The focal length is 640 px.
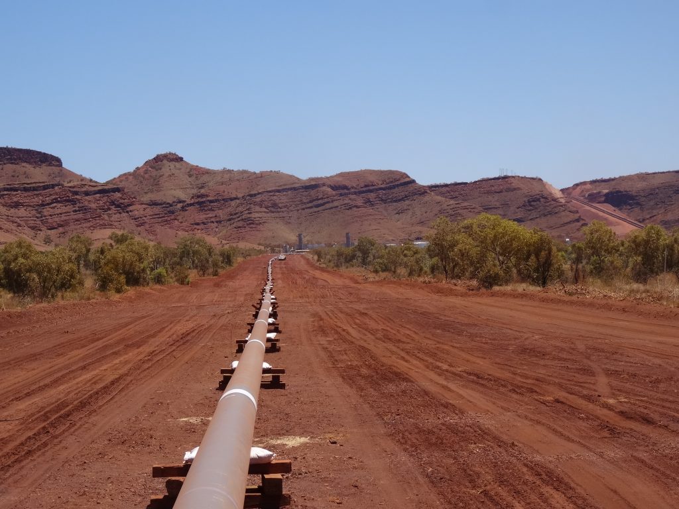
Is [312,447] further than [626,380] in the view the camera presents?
No

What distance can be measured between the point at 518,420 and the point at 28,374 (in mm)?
8716

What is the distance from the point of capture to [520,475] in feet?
18.9

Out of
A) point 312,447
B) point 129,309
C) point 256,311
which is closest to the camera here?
point 312,447

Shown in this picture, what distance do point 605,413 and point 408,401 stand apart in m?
2.53

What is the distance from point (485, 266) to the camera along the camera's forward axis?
1294 inches

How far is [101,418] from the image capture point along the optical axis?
8219mm

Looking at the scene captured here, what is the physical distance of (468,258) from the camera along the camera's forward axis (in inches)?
1432

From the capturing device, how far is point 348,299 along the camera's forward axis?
2878cm

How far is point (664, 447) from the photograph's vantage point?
21.4 feet

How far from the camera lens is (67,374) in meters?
11.5

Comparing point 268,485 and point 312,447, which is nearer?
point 268,485

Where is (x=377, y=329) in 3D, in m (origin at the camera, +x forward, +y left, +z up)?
(17.80, -1.07, -2.10)

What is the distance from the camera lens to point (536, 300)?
24875mm

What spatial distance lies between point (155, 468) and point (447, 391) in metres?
5.42

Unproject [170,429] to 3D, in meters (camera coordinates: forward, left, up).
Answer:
(7.66, 2.04, -2.10)

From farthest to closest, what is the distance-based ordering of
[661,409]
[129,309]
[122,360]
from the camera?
1. [129,309]
2. [122,360]
3. [661,409]

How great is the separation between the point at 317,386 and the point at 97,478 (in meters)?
4.59

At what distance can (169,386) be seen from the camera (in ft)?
33.6

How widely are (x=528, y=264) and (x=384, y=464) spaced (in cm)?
2794

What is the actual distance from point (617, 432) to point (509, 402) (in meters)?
1.77

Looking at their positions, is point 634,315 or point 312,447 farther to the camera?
point 634,315

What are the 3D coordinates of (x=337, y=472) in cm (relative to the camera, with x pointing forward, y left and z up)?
(598, 2, -205)
